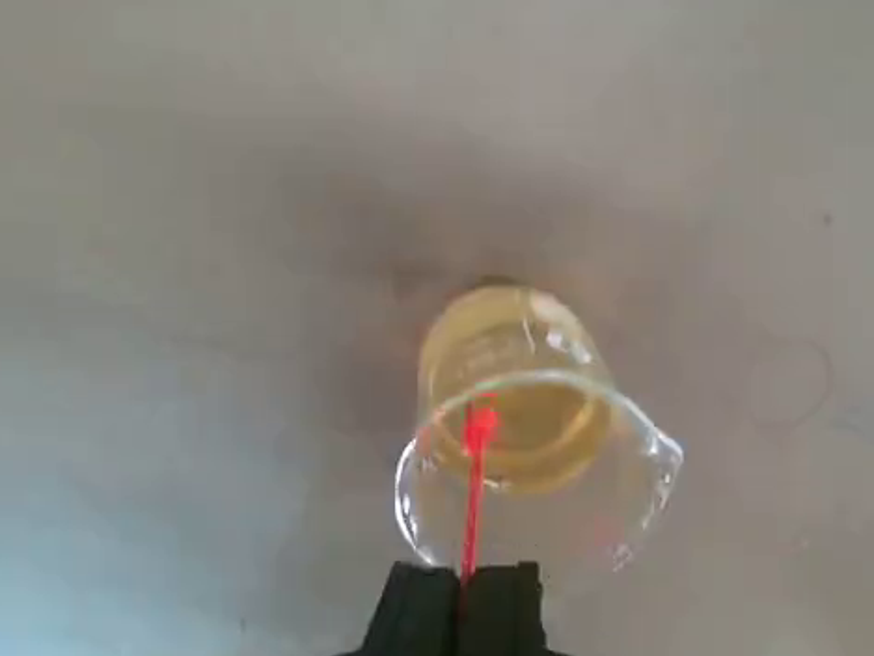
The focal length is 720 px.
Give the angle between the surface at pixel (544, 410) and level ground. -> 30°
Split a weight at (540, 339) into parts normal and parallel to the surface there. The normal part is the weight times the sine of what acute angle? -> 2°
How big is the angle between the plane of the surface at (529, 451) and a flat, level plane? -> 60°
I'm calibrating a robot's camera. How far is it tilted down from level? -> 69°
